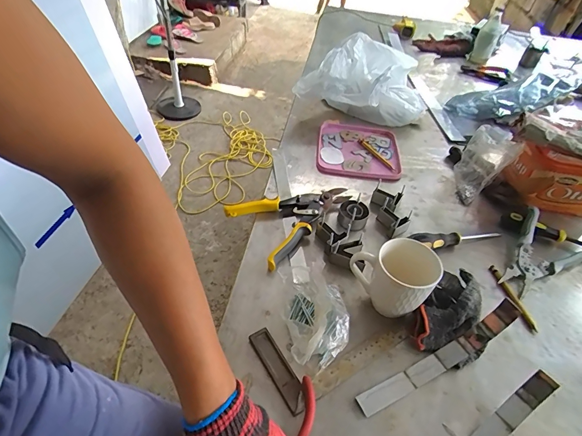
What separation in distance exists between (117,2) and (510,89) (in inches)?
97.84

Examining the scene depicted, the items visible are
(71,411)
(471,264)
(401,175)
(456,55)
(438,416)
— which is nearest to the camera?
(71,411)

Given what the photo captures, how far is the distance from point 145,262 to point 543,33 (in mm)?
1911

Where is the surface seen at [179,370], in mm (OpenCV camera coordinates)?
(-98, 133, 308)

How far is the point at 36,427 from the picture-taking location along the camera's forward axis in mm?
354

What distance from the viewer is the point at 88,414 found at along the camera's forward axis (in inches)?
15.45

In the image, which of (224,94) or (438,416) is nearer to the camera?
(438,416)

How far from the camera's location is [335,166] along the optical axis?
2.582ft

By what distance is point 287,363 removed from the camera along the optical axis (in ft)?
1.52

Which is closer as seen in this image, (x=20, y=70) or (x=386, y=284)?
(x=20, y=70)

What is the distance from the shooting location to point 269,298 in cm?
53.9

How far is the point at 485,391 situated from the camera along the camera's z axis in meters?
0.46

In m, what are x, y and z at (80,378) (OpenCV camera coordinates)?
(-0.257, 0.195, 0.428)

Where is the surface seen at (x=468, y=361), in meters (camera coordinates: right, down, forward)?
(0.243, 0.197, 0.482)

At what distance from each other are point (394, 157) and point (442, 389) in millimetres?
511

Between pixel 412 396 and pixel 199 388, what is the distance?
0.954 ft

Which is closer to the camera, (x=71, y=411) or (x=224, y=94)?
(x=71, y=411)

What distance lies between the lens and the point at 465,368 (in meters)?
0.48

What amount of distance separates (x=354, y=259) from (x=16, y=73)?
41.5 cm

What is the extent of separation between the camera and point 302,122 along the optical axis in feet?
3.05

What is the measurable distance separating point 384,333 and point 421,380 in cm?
7.6

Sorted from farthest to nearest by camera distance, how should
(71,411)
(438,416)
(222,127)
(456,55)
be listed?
1. (222,127)
2. (456,55)
3. (438,416)
4. (71,411)

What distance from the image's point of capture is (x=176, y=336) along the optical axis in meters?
0.31
